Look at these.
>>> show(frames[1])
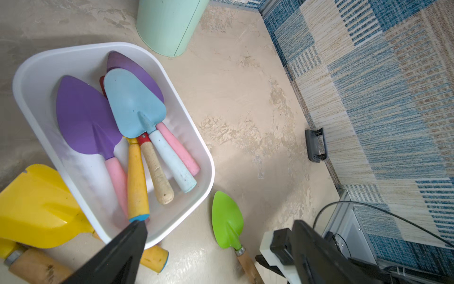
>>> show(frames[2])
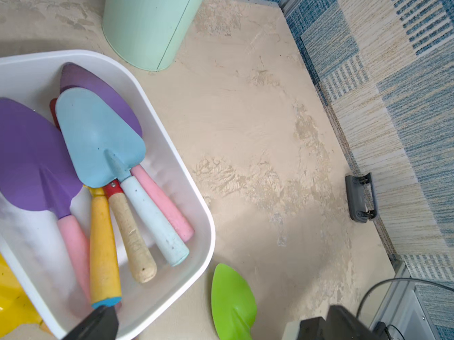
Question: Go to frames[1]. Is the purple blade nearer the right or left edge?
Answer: left

